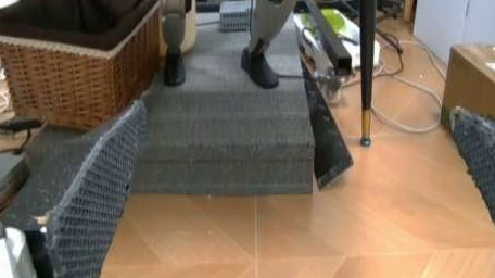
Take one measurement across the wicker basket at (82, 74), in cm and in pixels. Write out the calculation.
Physical size ≈ 41.4 cm
Edges: (9, 88), (157, 60)
Size in pixels = sqrt((157 - 9)^2 + (88 - 60)^2) = 151 px
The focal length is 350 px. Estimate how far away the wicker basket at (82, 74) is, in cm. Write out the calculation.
Distance = focal length * physical size / size in pixels = 350 * 41.4 / 151 = 96.0 cm
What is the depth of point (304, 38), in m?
1.563
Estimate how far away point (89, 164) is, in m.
0.087
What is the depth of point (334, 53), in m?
1.186
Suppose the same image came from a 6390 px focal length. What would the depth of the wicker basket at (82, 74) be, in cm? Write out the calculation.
Distance = focal length * physical size / size in pixels = 6390 * 41.4 / 151 = 1752.0 cm
